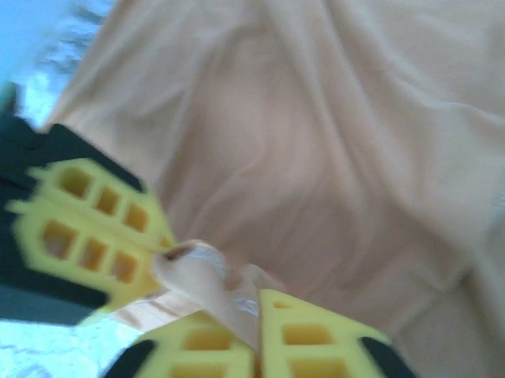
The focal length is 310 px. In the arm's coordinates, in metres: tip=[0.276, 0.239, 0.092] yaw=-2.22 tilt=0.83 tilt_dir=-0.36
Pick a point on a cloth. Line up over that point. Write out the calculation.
Cloth: at (319, 138)
Spot straight below the gripper: (300, 302)
Gap right in the image ≈ 0.019 m
Gap up in the image ≈ 0.092 m
Image right, in the arm's axes = (cos(yaw), sin(yaw)) = (cos(-2.22), sin(-2.22)) = (-0.605, -0.797)
Image up, in the arm's axes = (-sin(yaw), cos(yaw)) = (0.797, -0.605)
Move = gap right · image right + gap up · image up = 0.019 · (-0.605, -0.797) + 0.092 · (0.797, -0.605) = (0.062, -0.071) m
Target = tip + move = (0.276, 0.239) + (0.062, -0.071) = (0.338, 0.168) m
Distance to move = √(0.062² + (-0.071)²) = 0.094 m
Lined up to begin with (within 0.02 m)? 0.094 ≥ 0.02, so no
